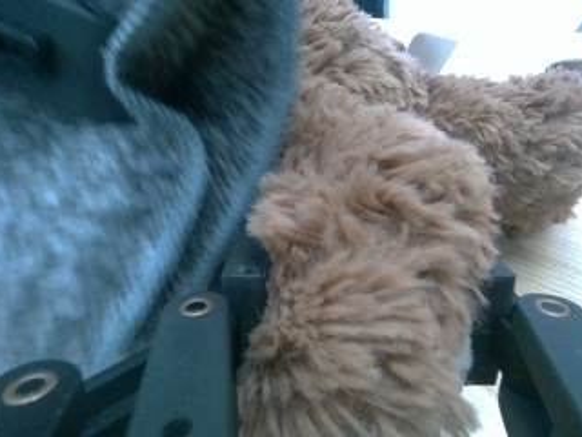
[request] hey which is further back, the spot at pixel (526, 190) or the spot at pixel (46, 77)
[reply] That's the spot at pixel (526, 190).
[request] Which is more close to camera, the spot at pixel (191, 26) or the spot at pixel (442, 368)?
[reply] the spot at pixel (442, 368)
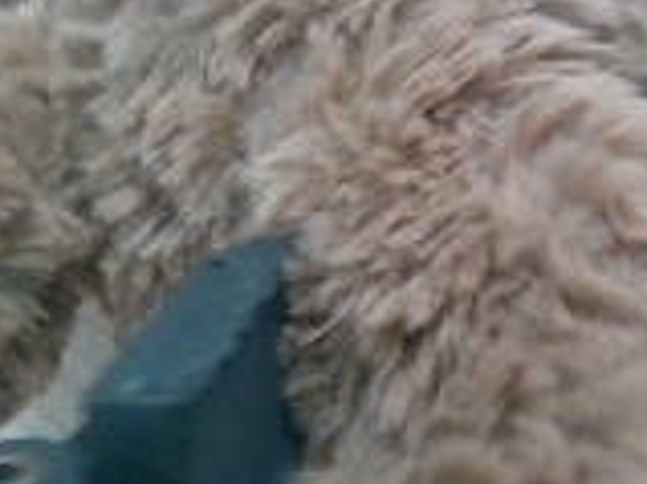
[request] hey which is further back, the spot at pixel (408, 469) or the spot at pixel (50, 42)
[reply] That's the spot at pixel (50, 42).
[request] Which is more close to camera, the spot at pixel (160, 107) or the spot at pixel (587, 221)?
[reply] the spot at pixel (587, 221)
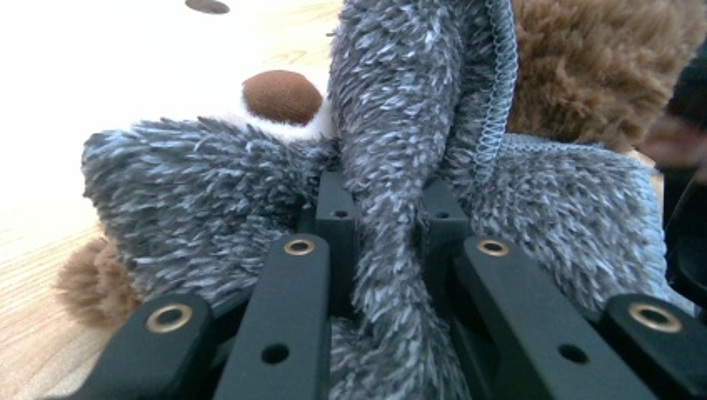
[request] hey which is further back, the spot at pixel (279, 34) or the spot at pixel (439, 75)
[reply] That's the spot at pixel (279, 34).
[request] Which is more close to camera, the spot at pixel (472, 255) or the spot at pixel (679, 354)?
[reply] the spot at pixel (679, 354)
